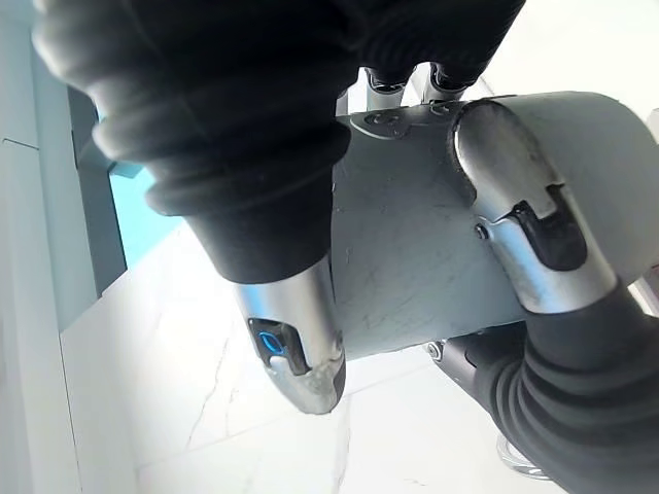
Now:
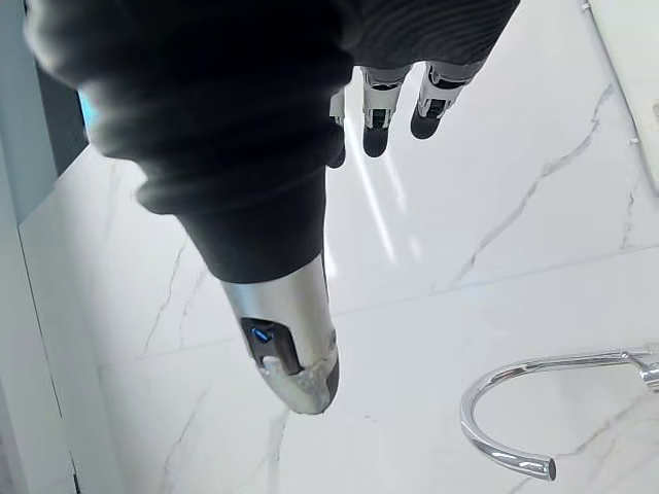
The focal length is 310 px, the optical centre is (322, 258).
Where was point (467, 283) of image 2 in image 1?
hidden
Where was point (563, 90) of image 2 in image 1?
hidden
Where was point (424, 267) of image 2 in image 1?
hidden
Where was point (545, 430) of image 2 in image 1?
hidden
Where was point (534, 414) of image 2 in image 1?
hidden
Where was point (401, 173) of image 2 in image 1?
hidden
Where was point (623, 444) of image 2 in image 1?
hidden
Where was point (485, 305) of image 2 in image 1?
hidden
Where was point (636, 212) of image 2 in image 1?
hidden
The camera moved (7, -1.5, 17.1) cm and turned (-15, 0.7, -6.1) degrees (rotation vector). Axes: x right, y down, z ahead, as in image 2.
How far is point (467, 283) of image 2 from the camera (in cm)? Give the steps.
Same point in image 1: hidden, so can't triangulate
Depth by eye ≈ 56.8 cm
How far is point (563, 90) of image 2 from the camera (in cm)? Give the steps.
Same point in image 1: hidden, so can't triangulate
Depth by eye ≈ 48.0 cm
